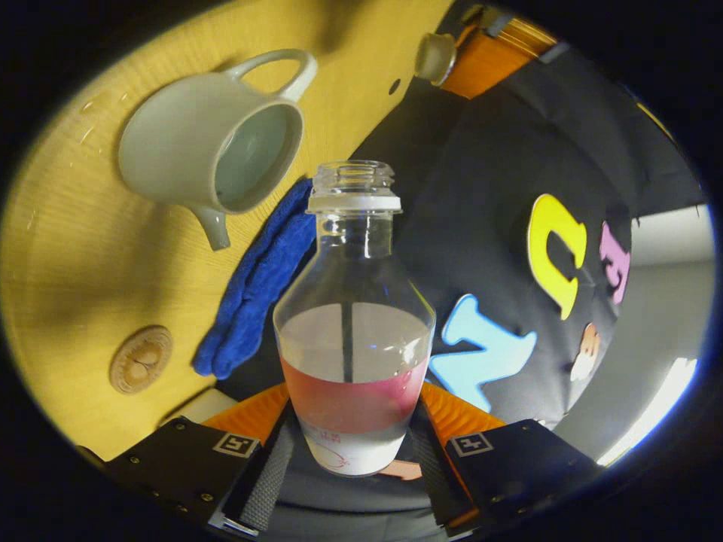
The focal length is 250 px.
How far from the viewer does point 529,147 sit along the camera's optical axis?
45.7 cm

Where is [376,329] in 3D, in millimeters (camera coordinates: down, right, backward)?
(21, 5, -73)

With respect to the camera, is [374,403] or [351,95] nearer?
[374,403]

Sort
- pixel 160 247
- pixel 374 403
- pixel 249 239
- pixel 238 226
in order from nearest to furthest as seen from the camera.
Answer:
pixel 374 403
pixel 160 247
pixel 238 226
pixel 249 239

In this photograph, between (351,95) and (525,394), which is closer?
(351,95)

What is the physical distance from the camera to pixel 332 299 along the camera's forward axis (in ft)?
0.25

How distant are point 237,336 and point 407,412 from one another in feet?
0.91

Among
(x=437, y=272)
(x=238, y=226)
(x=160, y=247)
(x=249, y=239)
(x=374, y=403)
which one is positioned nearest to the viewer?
(x=374, y=403)

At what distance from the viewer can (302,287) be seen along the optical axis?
0.276 feet

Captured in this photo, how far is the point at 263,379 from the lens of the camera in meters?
0.40

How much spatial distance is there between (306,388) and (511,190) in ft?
2.10

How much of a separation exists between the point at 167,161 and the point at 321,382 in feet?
0.37

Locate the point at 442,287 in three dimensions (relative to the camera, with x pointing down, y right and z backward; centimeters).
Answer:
(3.4, 15.4, -43.8)

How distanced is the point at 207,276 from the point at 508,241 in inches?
22.05

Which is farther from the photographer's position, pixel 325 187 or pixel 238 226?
pixel 238 226

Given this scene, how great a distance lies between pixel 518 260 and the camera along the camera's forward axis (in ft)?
1.52

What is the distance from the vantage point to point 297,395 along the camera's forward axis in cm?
8.5

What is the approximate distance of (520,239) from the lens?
468mm

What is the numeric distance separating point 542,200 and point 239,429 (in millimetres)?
709

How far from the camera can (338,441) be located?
0.08 meters

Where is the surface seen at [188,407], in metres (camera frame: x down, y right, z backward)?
(0.231, -0.258, -0.231)

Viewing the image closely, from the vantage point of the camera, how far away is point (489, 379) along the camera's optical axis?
1.481 ft

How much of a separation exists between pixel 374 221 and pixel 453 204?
441mm
